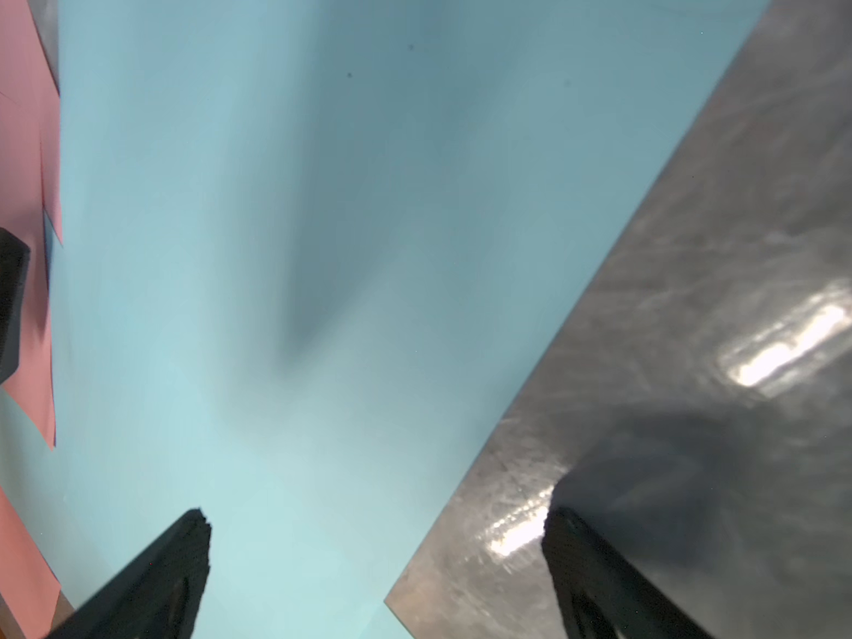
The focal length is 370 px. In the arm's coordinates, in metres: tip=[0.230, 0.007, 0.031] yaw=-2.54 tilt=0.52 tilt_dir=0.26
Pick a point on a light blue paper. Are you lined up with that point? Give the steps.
Light blue paper: at (354, 185)
Where the gripper would land: (418, 468)
Gap right in the picture ≈ -0.021 m
Gap up in the picture ≈ 0.080 m
Picture right, in the arm's axes = (cos(yaw), sin(yaw)) = (cos(-2.54), sin(-2.54)) = (-0.824, -0.566)
Picture up, in the arm's axes = (-sin(yaw), cos(yaw)) = (0.566, -0.824)
Move = gap right * picture right + gap up * picture up = -0.021 * (-0.824, -0.566) + 0.080 * (0.566, -0.824) = (0.063, -0.054) m
Goal = tip + move = (0.230, 0.007) + (0.063, -0.054) = (0.293, -0.047) m
Distance to move = sqrt(0.063^2 + (-0.054)^2) = 0.083 m
Lined up (within 0.02 m)? 0.083 >= 0.02, so no
